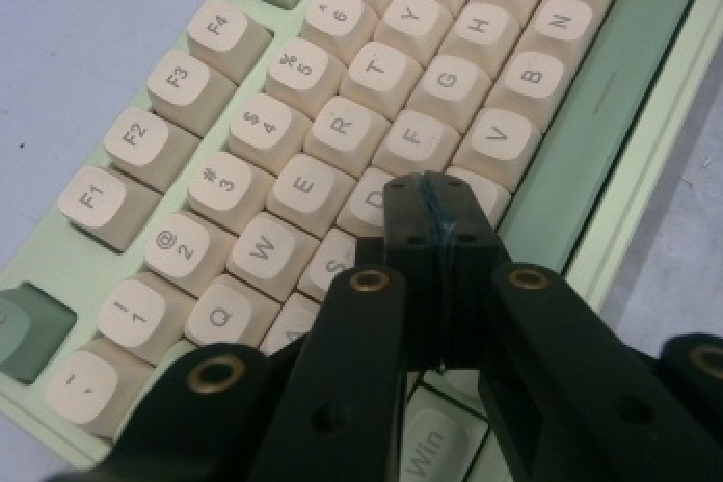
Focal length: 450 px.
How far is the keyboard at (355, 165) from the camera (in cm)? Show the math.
Physical size ≈ 20.1 cm
Opposite edges: (0, 277), (712, 53)
Size in pixels = √((712 - 0)² + (277 - 53)²) = 746 px
Depth = focal length × physical size / size in pixels = 450 × 20.1 / 746 = 12.1 cm
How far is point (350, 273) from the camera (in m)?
0.08
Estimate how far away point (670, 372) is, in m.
0.06
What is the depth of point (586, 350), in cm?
6.1
